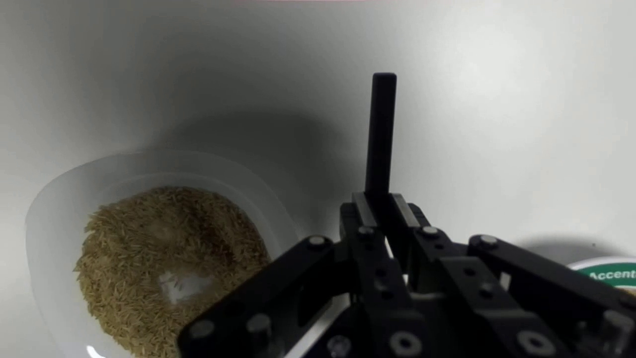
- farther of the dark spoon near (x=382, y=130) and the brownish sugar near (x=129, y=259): brownish sugar
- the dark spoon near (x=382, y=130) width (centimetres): 1.0
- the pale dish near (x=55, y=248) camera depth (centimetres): 28.6
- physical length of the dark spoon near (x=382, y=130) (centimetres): 5.3
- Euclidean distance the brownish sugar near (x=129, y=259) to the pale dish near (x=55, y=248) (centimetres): 5.7
